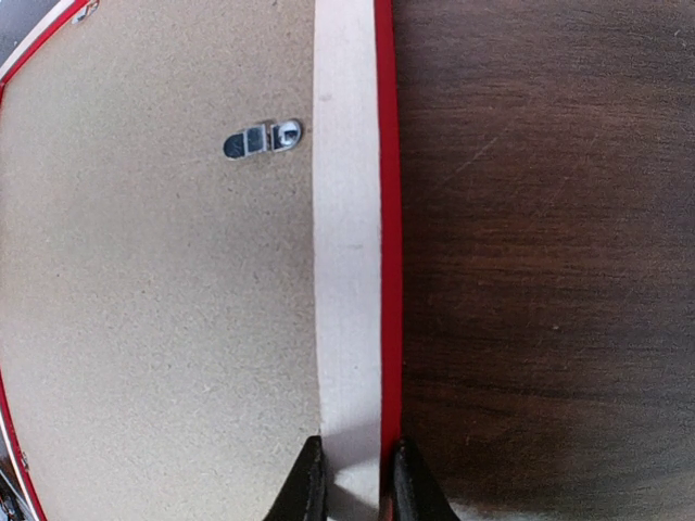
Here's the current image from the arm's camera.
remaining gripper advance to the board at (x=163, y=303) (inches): 1.6
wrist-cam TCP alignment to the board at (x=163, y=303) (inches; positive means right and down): -2.9, -0.8
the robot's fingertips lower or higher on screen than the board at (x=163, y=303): lower
